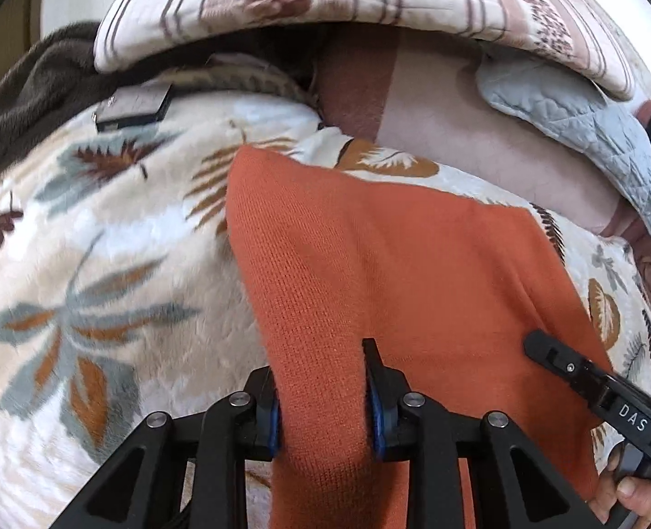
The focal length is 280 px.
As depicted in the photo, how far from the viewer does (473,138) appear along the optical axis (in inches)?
13.79

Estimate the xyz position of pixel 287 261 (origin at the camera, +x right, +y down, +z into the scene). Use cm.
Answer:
(-1.6, -0.1, 11.6)

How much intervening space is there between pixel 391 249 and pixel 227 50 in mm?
334

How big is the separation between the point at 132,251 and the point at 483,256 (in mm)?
246

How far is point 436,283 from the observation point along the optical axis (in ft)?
0.526

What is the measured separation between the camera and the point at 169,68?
0.269 m

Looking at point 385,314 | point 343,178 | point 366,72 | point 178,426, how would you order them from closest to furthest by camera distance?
point 178,426, point 385,314, point 343,178, point 366,72

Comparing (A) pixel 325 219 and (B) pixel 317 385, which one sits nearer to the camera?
(B) pixel 317 385

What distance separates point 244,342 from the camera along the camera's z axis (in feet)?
0.482

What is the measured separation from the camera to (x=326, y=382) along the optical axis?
89 millimetres

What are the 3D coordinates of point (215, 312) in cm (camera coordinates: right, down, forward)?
(-6.3, 2.7, 15.2)

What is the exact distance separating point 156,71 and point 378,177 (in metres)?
0.334

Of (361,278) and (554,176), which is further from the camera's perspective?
(554,176)

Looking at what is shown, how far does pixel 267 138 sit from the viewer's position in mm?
267

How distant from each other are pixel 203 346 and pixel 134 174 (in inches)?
6.27

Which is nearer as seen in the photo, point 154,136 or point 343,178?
point 343,178

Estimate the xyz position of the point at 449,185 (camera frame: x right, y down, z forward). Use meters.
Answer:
(0.153, -0.099, 0.317)

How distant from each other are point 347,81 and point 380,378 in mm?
375

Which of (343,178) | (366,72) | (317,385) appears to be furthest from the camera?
(366,72)

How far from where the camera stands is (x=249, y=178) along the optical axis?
6.24 inches

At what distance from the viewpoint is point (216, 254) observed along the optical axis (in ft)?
0.566

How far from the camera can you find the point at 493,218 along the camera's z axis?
0.201 m
